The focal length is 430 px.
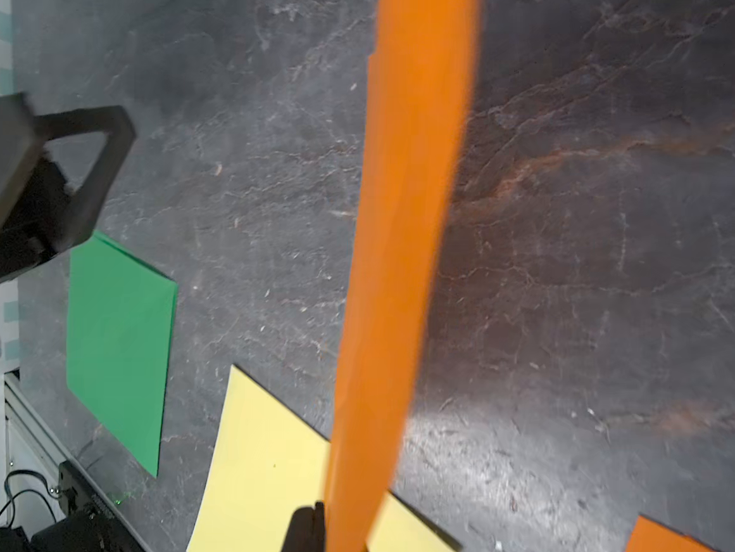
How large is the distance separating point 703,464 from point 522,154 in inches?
5.43

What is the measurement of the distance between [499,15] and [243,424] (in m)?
0.288

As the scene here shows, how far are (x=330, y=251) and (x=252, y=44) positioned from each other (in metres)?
0.140

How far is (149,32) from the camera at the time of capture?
13.19 inches

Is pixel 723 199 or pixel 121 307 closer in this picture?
pixel 723 199

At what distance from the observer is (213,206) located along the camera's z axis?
313 millimetres

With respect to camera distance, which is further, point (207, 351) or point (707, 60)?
point (207, 351)

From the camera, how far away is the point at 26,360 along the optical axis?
53.9 centimetres

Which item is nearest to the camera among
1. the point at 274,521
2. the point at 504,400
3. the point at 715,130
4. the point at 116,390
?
the point at 715,130

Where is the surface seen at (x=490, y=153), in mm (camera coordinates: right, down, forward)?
(56, -53, 212)

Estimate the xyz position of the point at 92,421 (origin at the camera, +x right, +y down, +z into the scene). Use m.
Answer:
(-0.322, 0.158, 0.452)

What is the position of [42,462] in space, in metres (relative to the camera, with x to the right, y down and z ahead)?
(-0.463, 0.248, 0.539)

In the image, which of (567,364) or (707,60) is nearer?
(707,60)

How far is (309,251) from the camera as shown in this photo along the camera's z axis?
270 millimetres

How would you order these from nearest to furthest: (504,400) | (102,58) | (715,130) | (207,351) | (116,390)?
(715,130)
(504,400)
(207,351)
(102,58)
(116,390)

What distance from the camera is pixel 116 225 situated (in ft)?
1.267

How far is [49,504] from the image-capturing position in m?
0.533

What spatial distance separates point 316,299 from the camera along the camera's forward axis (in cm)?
27.1

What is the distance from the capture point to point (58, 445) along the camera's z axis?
1.668ft

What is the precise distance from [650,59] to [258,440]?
298mm

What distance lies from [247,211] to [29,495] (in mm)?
623

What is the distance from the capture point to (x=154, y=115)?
1.117 ft

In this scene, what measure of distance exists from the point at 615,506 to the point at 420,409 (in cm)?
9.4
